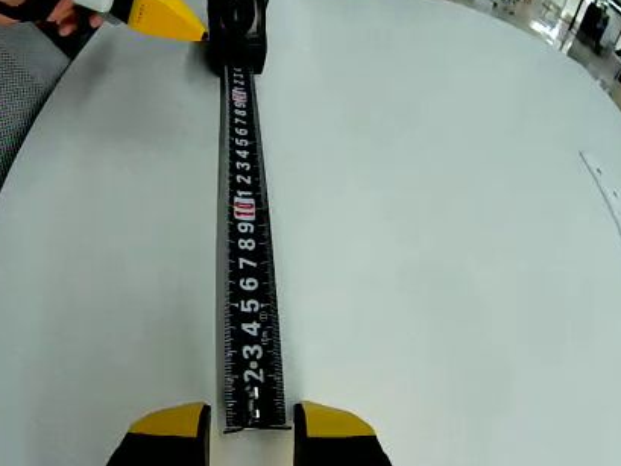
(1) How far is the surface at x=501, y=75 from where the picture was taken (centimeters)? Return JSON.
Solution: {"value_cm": 30.4}
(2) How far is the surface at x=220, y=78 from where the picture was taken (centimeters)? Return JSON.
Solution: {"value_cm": 22.8}
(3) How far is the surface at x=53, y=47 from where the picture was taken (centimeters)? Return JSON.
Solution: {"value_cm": 24.1}
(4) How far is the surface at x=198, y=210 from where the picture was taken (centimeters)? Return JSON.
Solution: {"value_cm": 16.8}
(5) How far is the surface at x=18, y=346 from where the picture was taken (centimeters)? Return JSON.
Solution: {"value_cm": 11.3}
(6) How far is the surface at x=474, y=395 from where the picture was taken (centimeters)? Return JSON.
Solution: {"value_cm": 13.8}
